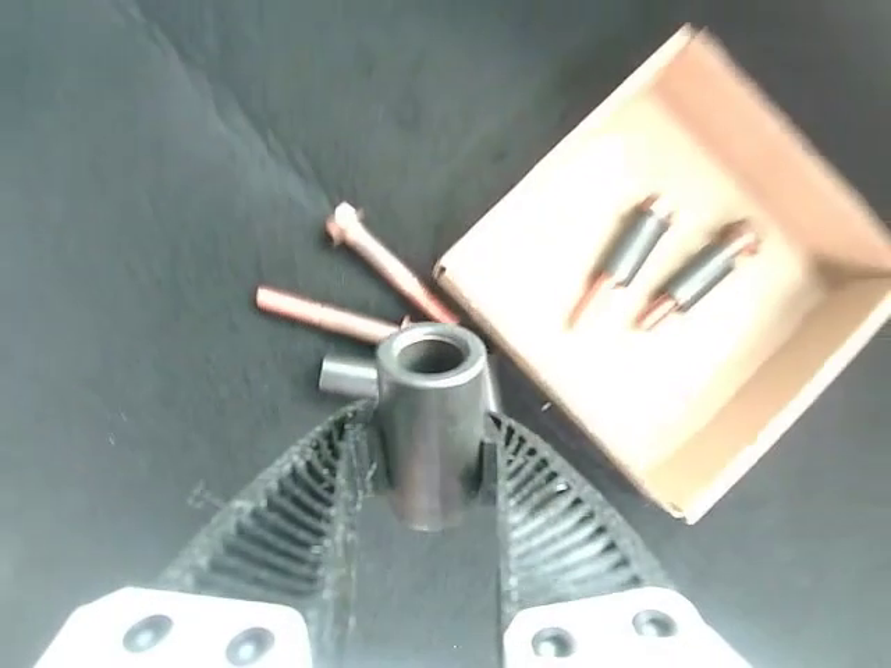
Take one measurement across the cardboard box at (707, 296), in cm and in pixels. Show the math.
Actual size ≈ 15.7 cm
Endpoints: (557, 144), (812, 401)
Size in pixels = √((812 - 557)² + (401 - 144)²) = 362 px
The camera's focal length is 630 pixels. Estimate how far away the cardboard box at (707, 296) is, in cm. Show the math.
Depth = focal length · actual size / size in pixels = 630 · 15.7 / 362 = 27.3 cm
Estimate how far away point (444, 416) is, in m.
0.110
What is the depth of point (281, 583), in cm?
8.5
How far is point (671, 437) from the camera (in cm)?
30.3
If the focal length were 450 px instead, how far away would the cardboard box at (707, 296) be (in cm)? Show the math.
Depth = focal length · actual size / size in pixels = 450 · 15.7 / 362 = 19.5 cm
